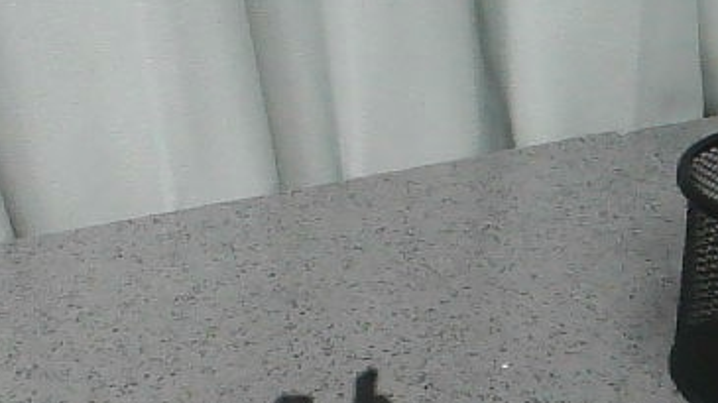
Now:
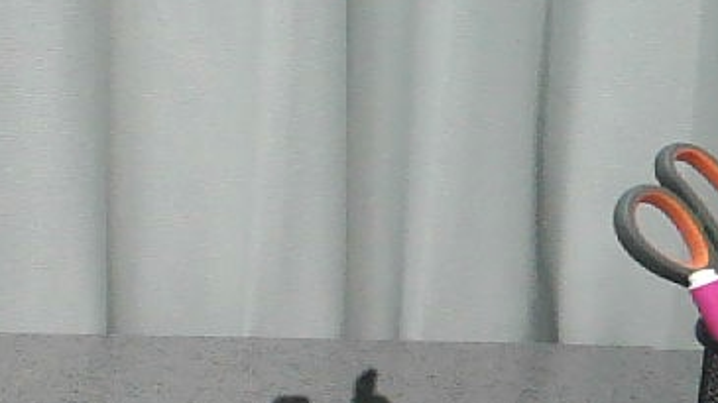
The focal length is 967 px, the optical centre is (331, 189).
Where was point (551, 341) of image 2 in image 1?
[507, 144]
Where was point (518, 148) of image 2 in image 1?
out of view
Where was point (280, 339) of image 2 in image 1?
[208, 205]
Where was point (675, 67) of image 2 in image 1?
out of view
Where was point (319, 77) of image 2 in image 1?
out of view
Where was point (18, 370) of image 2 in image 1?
out of view
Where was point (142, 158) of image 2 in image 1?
out of view
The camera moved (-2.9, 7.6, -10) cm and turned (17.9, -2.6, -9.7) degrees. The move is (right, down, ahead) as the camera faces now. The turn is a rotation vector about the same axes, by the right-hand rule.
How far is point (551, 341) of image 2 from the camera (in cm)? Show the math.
In image 1: (507, 144)
Lens distortion: small
Without the rotation = (507, 144) rotated by (-17.9, 2.6, 9.7) degrees = (540, 489)
Parallax in y = 489 - 341 = 148 px
Pixels from centre = 489 - 189 = 300 px
Depth = (focal length * move down - pixels from centre * move ahead) / parallax = (967 * 7.6 - 300 * (-10)) / 148 = (7349.2 - (-3000)) / 148 = 10349.2 / 148 = 69.9 cm
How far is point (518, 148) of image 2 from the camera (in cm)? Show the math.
In image 1: out of view, so can't triangulate
Depth by eye ≈ 66.5 cm
